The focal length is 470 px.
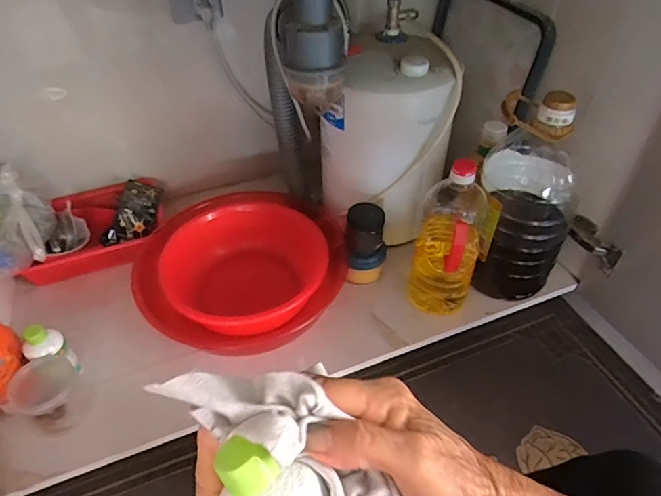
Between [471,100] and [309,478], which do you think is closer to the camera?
[309,478]

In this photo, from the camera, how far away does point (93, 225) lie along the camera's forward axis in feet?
3.108

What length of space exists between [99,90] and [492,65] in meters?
0.746

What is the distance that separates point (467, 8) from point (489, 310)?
0.571m

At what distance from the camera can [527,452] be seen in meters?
0.733

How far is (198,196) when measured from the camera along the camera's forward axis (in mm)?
1057

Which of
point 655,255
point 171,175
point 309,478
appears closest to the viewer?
point 309,478

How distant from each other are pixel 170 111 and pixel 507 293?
2.433ft

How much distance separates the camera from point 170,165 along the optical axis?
1017 mm

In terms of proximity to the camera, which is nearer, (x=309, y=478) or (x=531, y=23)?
(x=309, y=478)

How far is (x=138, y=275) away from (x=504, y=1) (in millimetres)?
794

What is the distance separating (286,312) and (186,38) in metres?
0.546

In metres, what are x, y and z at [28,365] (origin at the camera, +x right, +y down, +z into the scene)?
(-0.416, 0.162, 0.650)

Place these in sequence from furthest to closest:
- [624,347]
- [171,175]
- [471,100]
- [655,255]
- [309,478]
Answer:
[171,175] → [471,100] → [624,347] → [655,255] → [309,478]

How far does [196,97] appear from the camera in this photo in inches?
37.26

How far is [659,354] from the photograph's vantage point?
75.2 cm

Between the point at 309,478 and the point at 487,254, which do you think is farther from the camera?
the point at 487,254

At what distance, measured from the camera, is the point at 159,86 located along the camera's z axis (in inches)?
36.75

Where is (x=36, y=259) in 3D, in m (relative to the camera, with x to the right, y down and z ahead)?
(-0.501, 0.019, 0.802)

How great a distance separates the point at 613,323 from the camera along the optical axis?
80.4 centimetres

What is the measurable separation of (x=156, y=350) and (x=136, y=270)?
5.25 inches

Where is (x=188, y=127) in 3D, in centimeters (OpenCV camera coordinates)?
(-29.5, -25.0, 97.8)

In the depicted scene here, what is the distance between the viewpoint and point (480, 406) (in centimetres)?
85.4
